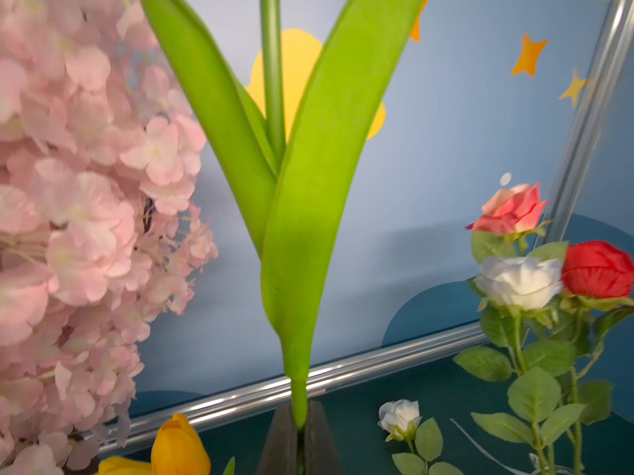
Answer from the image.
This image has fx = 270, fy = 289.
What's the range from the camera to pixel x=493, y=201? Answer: 32.3 cm
